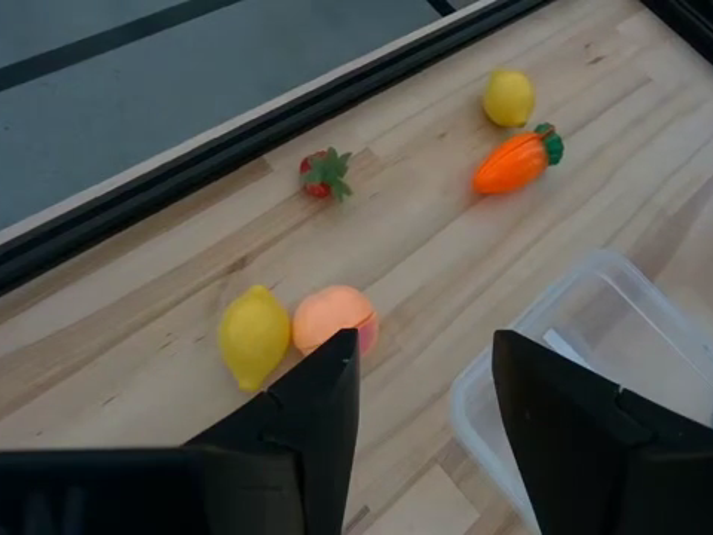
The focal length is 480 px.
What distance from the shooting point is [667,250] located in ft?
1.330

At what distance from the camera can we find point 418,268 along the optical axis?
1.181 ft

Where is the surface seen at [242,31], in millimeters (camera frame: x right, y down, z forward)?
(-347, -723, 1498)

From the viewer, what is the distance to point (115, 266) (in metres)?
0.325

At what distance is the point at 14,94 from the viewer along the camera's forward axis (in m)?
1.284

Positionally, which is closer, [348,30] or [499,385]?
[499,385]

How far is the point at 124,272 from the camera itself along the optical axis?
0.324 m

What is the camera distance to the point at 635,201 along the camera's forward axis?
42.2 centimetres

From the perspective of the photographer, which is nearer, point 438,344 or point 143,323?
point 143,323

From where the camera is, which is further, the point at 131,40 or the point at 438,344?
the point at 131,40

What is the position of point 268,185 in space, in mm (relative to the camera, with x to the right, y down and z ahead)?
(-66, -62, 367)

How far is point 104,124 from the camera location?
1295 mm

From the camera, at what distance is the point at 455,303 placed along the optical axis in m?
0.353

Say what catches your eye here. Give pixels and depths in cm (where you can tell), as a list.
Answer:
- orange carrot (516, 159): 37.6 cm
- yellow lemon (254, 338): 28.3 cm
- strawberry (326, 171): 35.0 cm
- small yellow fruit (508, 98): 40.4 cm
- peach-coloured fruit (337, 320)

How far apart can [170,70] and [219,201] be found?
48.76 inches

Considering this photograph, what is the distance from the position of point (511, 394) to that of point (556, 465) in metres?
0.019

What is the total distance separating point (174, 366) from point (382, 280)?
15.0cm

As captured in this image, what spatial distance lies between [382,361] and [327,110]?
20.7cm
